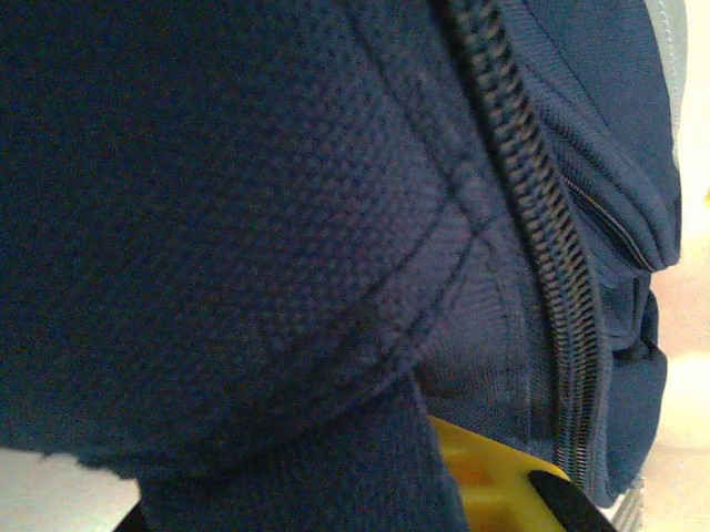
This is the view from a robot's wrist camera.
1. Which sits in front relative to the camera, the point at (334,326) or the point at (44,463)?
The point at (334,326).
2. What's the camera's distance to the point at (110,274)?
5cm.
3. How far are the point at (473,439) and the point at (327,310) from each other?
4cm.
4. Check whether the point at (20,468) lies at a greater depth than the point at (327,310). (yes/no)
Yes.
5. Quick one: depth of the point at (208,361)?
6cm.
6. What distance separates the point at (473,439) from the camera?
7cm.
